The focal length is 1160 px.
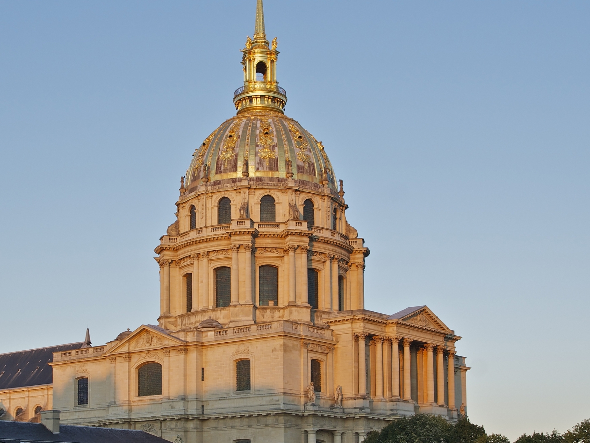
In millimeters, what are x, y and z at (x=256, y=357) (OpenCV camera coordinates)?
(-2610, 9321, 79790)

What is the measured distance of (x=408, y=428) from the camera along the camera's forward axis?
69531 mm

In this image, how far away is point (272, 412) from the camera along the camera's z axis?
3042 inches

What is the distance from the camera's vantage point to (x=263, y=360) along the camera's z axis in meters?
79.3

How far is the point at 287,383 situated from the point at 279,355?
1.91 m

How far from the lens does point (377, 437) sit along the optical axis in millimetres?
70694

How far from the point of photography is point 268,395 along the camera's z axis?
7813 cm

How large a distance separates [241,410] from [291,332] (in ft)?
20.8

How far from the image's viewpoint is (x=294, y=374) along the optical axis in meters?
79.3

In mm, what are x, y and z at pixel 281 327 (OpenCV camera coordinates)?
(-921, 7197, 79197)

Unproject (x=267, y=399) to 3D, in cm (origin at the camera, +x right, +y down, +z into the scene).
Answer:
(-185, 1194, 7806)

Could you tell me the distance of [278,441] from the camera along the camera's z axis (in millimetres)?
77205

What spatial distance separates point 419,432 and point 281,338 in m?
13.5

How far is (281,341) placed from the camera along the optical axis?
259 feet

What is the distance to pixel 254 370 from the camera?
261ft
